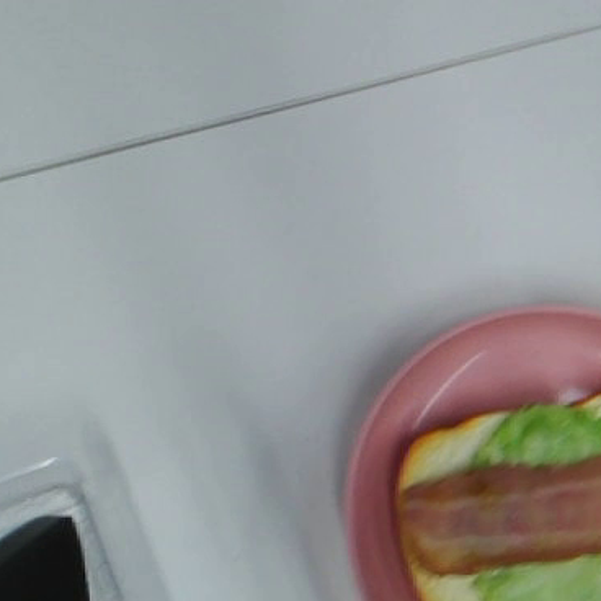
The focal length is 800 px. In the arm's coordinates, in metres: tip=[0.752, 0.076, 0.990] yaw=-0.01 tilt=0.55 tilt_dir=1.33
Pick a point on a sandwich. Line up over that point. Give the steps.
Sandwich: pixel (549, 531)
Going straight down, the gripper lands at: (319, 518)
Gap right in the image ≈ 0.101 m
Gap up in the image ≈ -0.004 m
Image right, in the arm's axes = (cos(yaw), sin(yaw)) = (cos(-0.01), sin(-0.01)) = (1.000, -0.010)
Image up, in the arm's axes = (-sin(yaw), cos(yaw)) = (0.010, 1.000)
Move = gap right × image right + gap up × image up = 0.101 × (1.000, -0.010) + (-0.004) × (0.010, 1.000) = (0.101, -0.005) m
Goal = tip + move = (0.752, 0.076) + (0.101, -0.005) = (0.853, 0.071) m
Length of the move = √(0.101² + (-0.005)²) = 0.101 m
Lined up to begin with (within 0.02 m)? 0.101 ≥ 0.02, so no
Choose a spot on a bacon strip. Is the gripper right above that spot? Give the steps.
Bacon strip: pixel (469, 521)
Going straight down, the gripper lands at: (319, 518)
Gap right in the image ≈ 0.064 m
Gap up in the image ≈ 0.001 m
Image right, in the arm's axes = (cos(yaw), sin(yaw)) = (cos(-0.01), sin(-0.01)) = (1.000, -0.010)
Image up, in the arm's axes = (-sin(yaw), cos(yaw)) = (0.010, 1.000)
Move = gap right × image right + gap up × image up = 0.064 × (1.000, -0.010) + 0.001 × (0.010, 1.000) = (0.064, 0.000) m
Goal = tip + move = (0.752, 0.076) + (0.064, 0.000) = (0.816, 0.076) m
Length of the move = √(0.064² + 0.000²) = 0.064 m
Lined up (within 0.02 m)? 0.064 ≥ 0.02, so no
